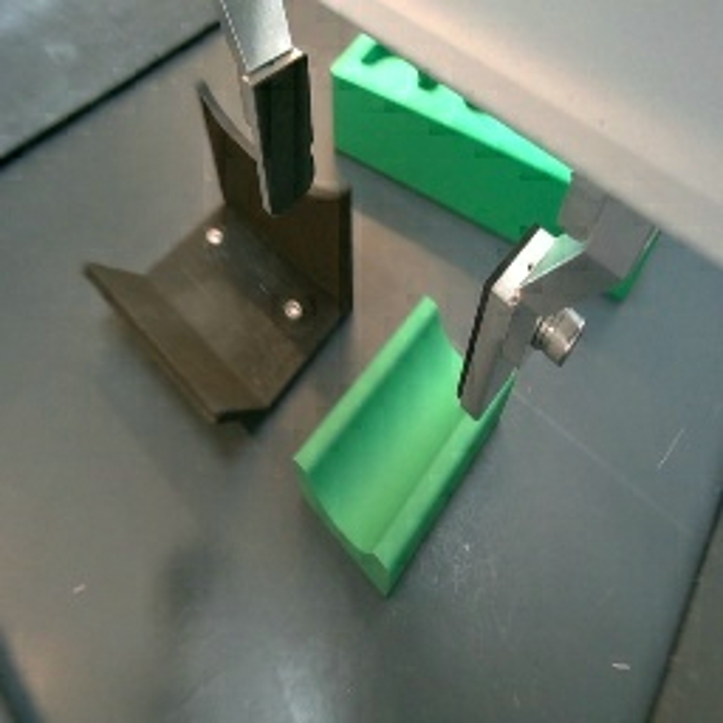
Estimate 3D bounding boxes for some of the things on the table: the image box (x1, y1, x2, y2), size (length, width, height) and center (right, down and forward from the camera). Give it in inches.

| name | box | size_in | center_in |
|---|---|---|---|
| green grooved block | [294, 299, 514, 596] | [3.9, 2.4, 1.4] | [0.9, 1.2, 8.9] |

